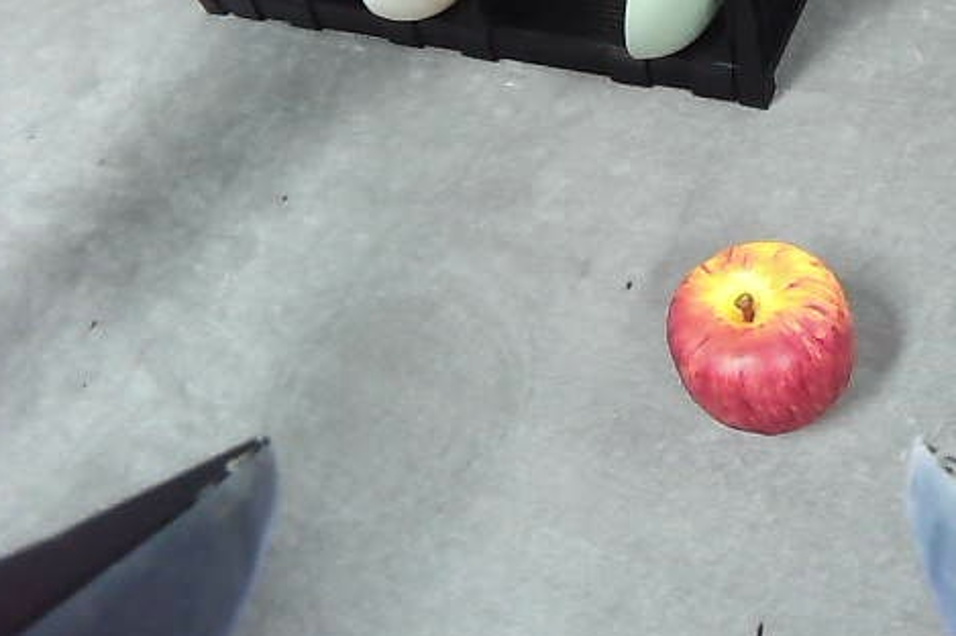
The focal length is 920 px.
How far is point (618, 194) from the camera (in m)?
0.46
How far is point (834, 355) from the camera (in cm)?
33.4
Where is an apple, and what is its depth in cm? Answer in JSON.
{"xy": [757, 325], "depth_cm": 33.7}
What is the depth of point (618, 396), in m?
0.41
